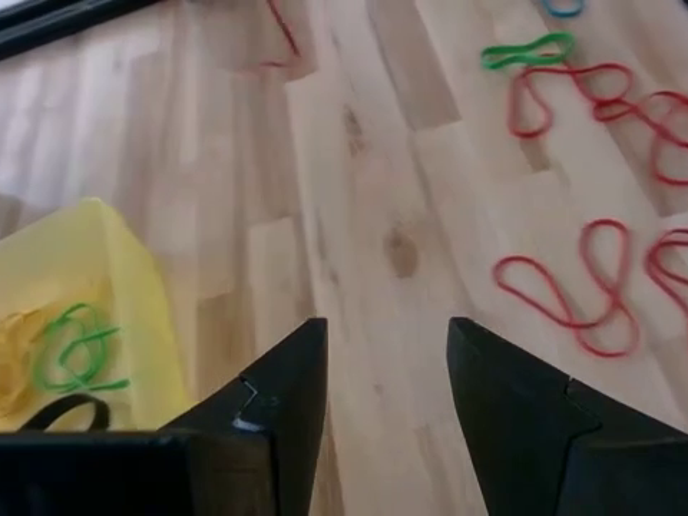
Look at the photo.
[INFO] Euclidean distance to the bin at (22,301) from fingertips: 368 mm.
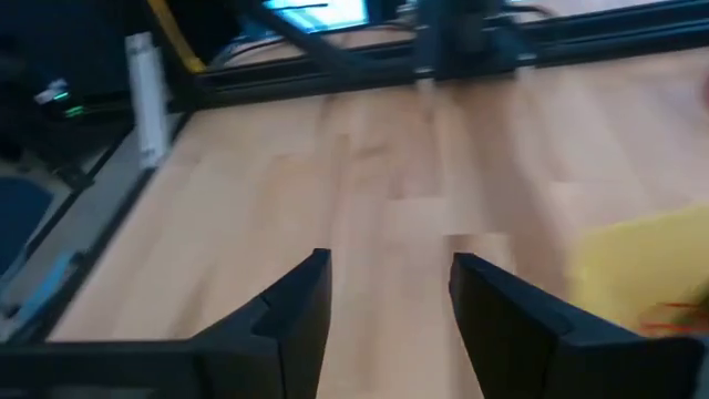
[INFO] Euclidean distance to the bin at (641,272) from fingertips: 172 mm.
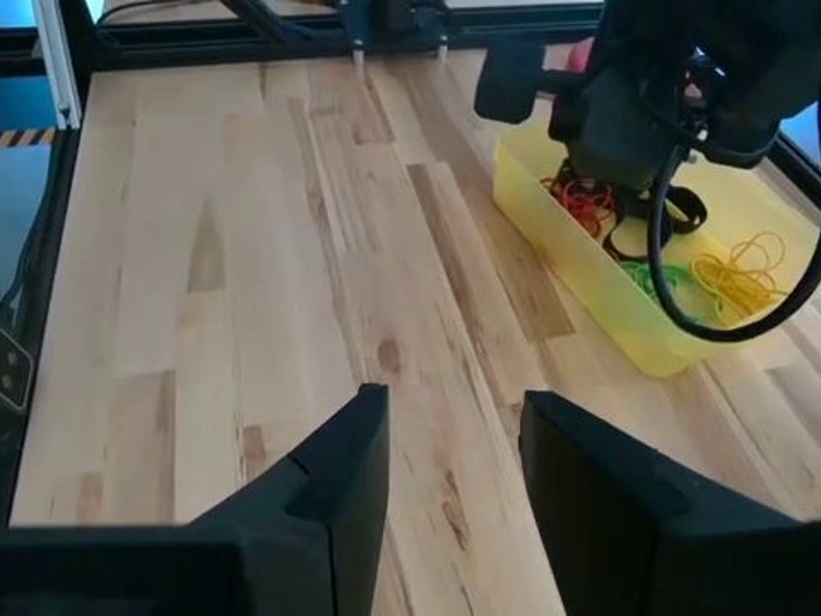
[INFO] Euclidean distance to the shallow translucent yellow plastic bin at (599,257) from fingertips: 338 mm.
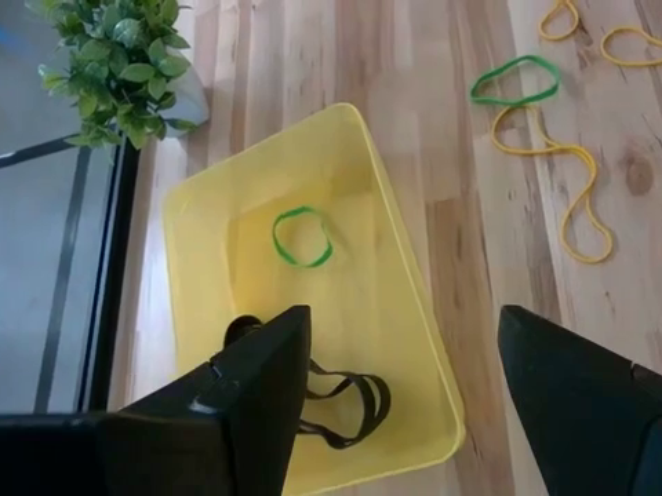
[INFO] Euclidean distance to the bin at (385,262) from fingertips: 251 mm.
